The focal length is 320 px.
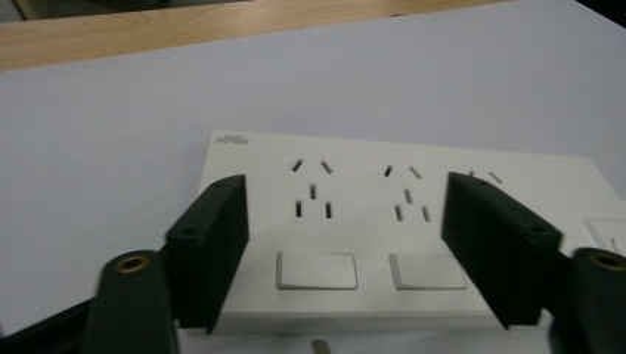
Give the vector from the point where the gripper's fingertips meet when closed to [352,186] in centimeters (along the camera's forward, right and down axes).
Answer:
(3.2, 0.7, -0.2)

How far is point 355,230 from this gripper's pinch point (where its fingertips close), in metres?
0.025

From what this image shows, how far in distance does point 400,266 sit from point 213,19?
0.280 m

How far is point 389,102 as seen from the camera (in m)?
0.226

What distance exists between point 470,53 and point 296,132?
0.654 feet

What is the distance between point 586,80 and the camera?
29.2 cm

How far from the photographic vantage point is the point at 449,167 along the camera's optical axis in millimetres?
161

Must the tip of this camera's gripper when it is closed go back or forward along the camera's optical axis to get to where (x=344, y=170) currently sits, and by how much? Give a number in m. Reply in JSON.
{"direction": "forward", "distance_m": 0.037}

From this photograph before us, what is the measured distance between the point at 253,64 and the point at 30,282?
0.576 feet

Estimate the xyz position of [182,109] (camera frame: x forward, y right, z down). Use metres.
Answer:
(0.192, -0.078, -0.040)

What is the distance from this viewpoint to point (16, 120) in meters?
0.169

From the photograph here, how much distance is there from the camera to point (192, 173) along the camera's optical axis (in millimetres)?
165

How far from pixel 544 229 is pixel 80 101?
0.225m

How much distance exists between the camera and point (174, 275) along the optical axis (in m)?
0.067

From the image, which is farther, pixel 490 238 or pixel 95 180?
pixel 95 180

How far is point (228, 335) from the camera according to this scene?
12.0 centimetres

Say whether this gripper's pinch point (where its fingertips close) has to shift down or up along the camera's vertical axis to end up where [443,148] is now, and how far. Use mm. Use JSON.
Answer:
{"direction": "up", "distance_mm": 22}

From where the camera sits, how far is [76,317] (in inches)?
2.42

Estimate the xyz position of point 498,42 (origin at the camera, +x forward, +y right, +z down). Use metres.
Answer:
(0.313, 0.184, -0.133)

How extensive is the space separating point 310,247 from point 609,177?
22.0 cm

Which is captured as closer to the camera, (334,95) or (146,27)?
(334,95)

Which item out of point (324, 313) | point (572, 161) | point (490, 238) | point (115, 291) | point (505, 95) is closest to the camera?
point (115, 291)

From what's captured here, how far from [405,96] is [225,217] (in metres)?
0.190

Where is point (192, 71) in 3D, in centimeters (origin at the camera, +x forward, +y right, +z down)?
(21.5, -8.0, -7.1)

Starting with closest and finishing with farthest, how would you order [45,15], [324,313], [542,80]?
[324,313] → [542,80] → [45,15]

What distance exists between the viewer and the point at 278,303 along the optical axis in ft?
0.359

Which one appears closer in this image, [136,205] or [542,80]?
[136,205]
